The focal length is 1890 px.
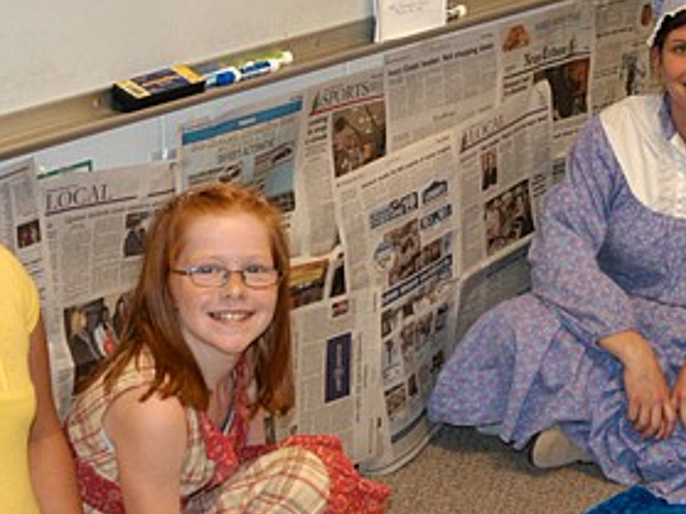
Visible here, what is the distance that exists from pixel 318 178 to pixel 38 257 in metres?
0.56

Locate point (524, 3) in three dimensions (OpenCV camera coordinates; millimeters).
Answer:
(309, -430, 3210)

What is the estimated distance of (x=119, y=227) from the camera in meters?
2.62

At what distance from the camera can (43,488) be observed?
2.23m

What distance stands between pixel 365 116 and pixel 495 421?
58 centimetres

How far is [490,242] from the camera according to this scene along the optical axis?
3347 mm

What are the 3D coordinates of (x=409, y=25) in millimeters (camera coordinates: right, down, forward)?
(106, -366, 3016)

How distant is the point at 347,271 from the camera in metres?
3.01

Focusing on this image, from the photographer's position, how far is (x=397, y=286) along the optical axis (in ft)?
10.2

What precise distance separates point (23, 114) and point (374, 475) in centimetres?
97

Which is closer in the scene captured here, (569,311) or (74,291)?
(74,291)

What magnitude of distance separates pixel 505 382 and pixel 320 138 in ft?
1.81

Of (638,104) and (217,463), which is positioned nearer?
(217,463)

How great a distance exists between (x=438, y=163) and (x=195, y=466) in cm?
96

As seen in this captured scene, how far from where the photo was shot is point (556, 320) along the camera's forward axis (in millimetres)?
3120

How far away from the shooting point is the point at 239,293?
2298 millimetres

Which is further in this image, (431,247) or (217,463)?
(431,247)

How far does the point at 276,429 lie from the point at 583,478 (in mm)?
550

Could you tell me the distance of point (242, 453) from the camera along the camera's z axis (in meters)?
2.47

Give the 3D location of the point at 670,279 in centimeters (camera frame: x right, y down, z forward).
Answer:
(55, 4, 316)

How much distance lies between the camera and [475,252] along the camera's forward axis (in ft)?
10.9
